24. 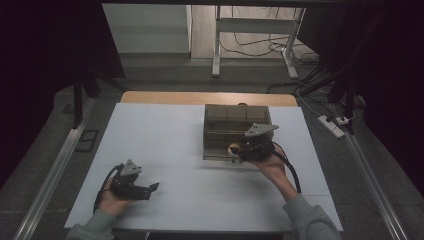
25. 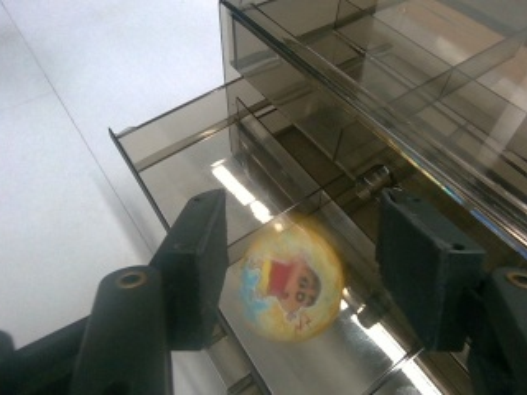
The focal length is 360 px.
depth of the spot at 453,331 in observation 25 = 6.9 cm
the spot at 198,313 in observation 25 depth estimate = 7.3 cm
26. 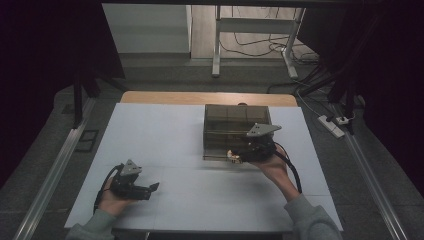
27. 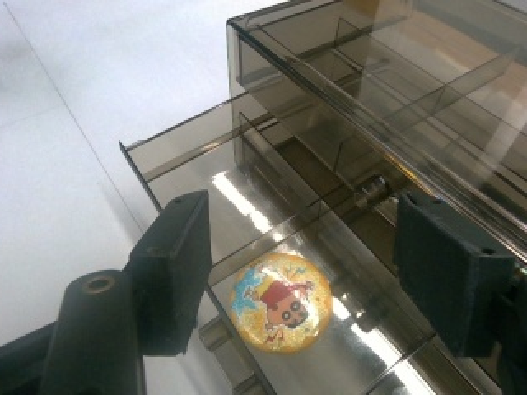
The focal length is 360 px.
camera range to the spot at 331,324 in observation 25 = 17.6 cm
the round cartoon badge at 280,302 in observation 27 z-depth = 14.9 cm
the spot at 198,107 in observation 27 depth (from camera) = 28.3 cm
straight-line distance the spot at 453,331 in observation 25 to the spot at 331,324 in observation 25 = 11.2 cm
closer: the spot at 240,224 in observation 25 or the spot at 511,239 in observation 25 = the spot at 511,239 in observation 25
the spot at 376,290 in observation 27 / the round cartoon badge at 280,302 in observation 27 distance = 6.9 cm
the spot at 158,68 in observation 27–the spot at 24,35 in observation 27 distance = 14.3 cm
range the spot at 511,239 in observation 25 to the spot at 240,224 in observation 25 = 14.0 cm
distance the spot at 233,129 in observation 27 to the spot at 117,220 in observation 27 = 9.1 cm
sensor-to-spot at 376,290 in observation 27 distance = 19.1 cm
